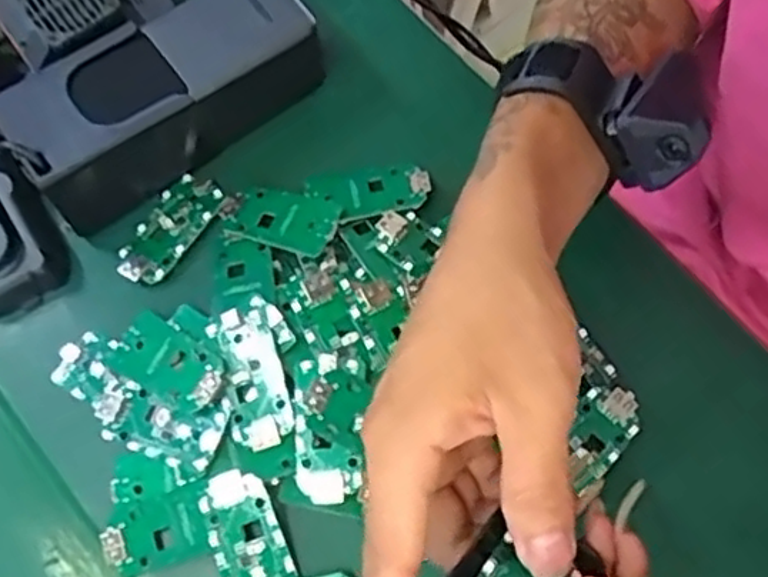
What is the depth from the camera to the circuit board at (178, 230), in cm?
42.6
